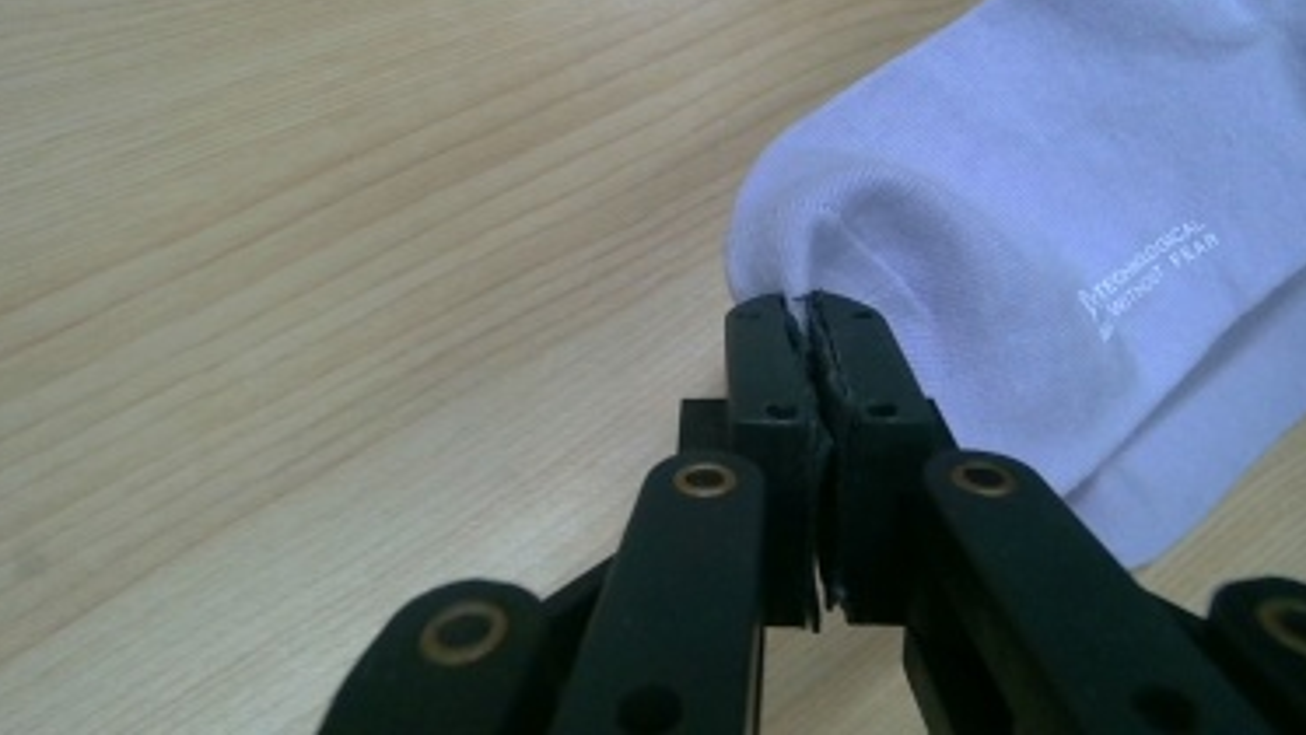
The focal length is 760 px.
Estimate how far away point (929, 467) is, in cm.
7.4
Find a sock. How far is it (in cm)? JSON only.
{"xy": [1108, 162], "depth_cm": 14.7}
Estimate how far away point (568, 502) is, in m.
0.170
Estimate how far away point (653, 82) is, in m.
0.223
